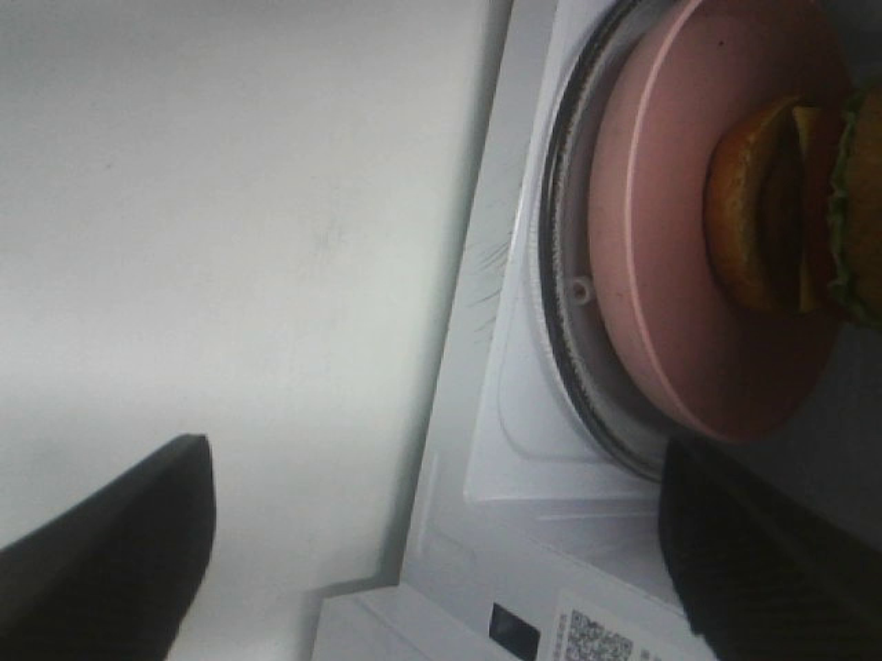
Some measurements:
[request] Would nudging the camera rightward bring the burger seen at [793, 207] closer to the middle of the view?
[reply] yes
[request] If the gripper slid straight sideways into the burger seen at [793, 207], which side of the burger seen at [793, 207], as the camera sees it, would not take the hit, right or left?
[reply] right
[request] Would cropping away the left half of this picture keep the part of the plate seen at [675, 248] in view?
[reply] yes
